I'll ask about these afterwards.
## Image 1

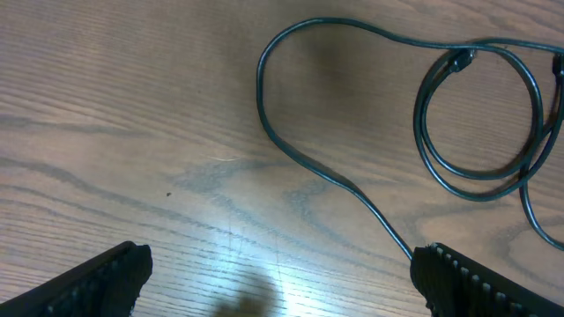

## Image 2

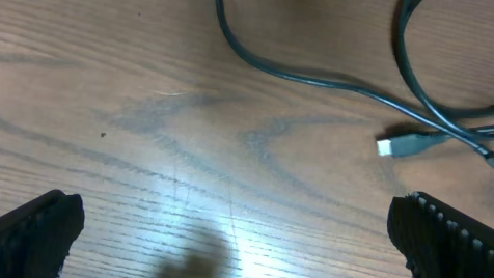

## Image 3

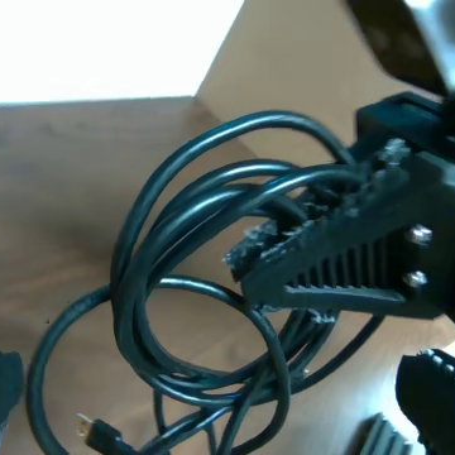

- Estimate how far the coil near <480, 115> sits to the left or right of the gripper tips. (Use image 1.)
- Right: 20.1 cm
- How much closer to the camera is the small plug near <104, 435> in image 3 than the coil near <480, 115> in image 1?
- 9.7 cm
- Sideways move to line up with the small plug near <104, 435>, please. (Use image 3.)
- Left: 5.1 cm
